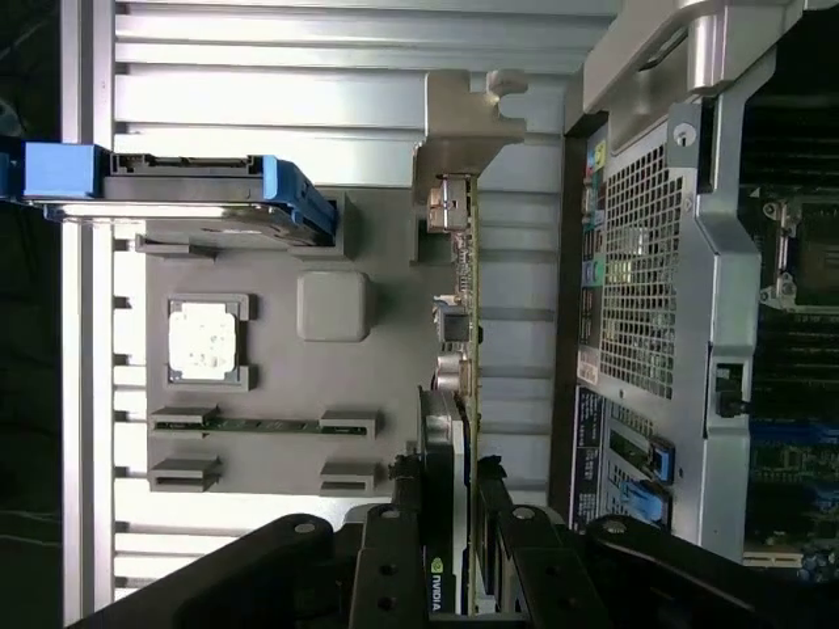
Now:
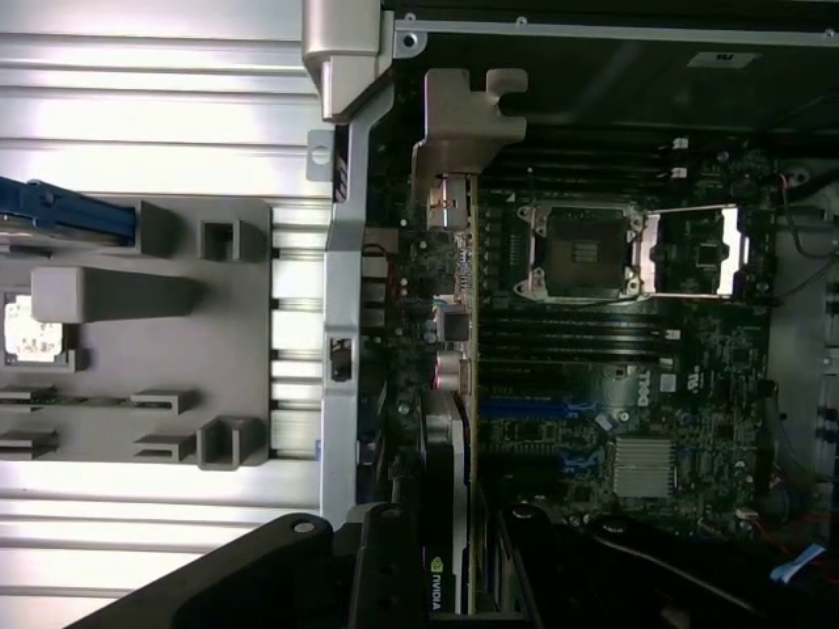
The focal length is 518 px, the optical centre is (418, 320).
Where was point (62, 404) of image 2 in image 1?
[237, 429]
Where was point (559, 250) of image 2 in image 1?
[810, 253]
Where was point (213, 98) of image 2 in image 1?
[404, 77]
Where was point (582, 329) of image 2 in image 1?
[833, 342]
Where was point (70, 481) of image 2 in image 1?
[231, 515]
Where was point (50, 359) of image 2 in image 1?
[220, 377]
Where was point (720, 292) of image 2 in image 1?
out of view
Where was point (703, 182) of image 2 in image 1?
out of view
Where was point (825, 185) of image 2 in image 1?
out of view
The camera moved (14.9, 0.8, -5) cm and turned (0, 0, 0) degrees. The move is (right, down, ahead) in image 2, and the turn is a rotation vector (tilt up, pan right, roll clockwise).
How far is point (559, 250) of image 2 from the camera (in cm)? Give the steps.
Match in image 1: (810, 253)
Lens distortion: small
With the camera's turn undone = (810, 253) rotated by (0, 0, 0) degrees = (810, 253)
Parallax in x = 810 - 559 = 251 px
Pixels from centre = 810 - 418 = 392 px
Depth = (focal length × move right - pixels from centre × move ahead) / parallax = (518 × 14.9 - 392 × (-5)) / 251 = (7718.2 - (-1960)) / 251 = 9678.2 / 251 = 38.6 cm
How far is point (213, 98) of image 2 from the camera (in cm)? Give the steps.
Match in image 1: (404, 77)
Lens distortion: small
With the camera's turn undone = (404, 77) rotated by (0, 0, 0) degrees = (404, 77)
Parallax in x = 404 - 213 = 191 px
Pixels from centre = 404 - 418 = -14 px
Depth = (focal length × move right - pixels from centre × move ahead) / parallax = (518 × 14.9 - (-14) × (-5)) / 191 = (7718.2 - 70) / 191 = 7648.2 / 191 = 40.0 cm
